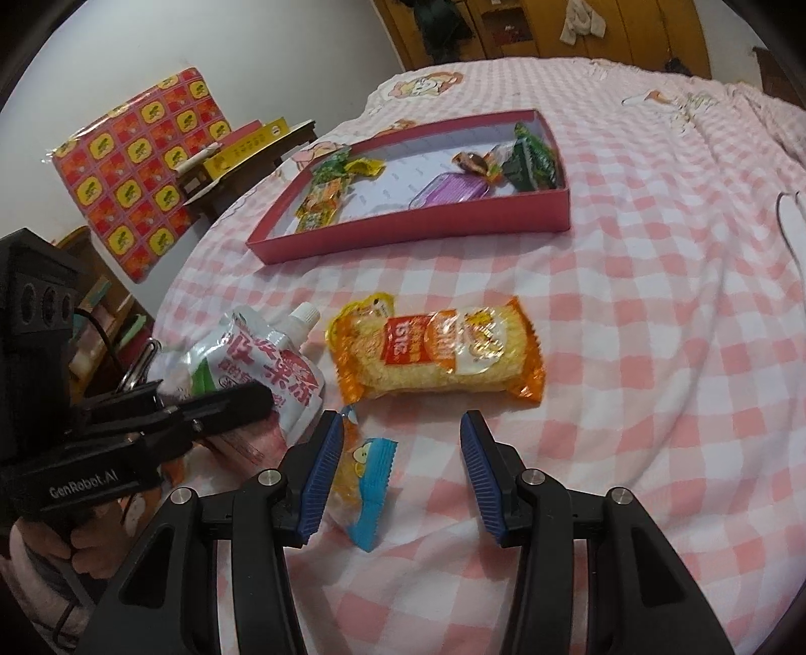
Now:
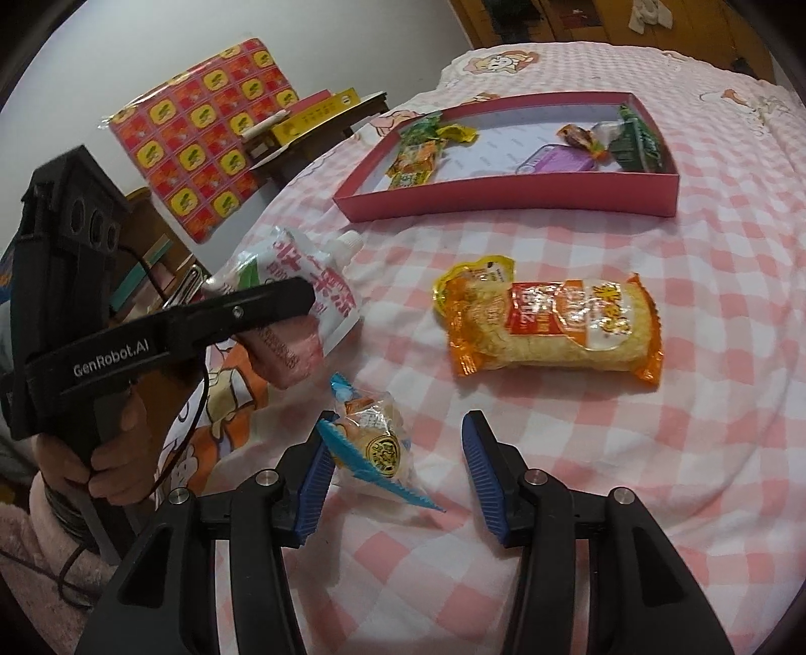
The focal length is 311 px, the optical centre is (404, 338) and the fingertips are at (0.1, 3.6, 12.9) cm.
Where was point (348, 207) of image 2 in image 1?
[260, 251]
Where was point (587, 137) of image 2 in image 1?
[480, 162]
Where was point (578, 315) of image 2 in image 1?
[448, 342]
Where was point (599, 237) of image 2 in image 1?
[487, 261]
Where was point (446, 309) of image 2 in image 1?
[336, 345]
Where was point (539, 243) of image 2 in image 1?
[427, 274]
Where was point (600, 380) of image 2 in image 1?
[480, 401]
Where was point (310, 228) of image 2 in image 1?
[229, 272]
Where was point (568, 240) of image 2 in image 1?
[455, 268]
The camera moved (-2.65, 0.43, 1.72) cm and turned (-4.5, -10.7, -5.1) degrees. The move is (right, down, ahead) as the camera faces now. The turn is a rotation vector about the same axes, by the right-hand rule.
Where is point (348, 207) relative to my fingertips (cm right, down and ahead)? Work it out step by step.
In image 1: (260, 251)
Lens distortion: too large to triangulate
Estimated depth ≈ 26.1 cm
Right of the camera ≈ -5.0 cm
Down from the camera ≈ -11.9 cm
From the fingertips = (right, down, depth) - fingertips = (-5.0, -11.9, 26.1) - (0.1, 3.6, 12.9) = (-5.1, -15.5, 13.2) cm
Would the fingertips close on that exact spot? no
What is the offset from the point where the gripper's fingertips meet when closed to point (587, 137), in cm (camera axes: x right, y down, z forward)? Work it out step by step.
In image 1: (480, 162)
Lens distortion: too large to triangulate
Estimated depth ≈ 16.6 cm
Right of the camera ≈ 13.8 cm
Down from the camera ≈ -15.1 cm
From the fingertips = (right, down, depth) - fingertips = (13.8, -15.1, 16.6) - (0.1, 3.6, 12.9) = (13.7, -18.7, 3.7) cm
Would the fingertips close on that exact spot? no
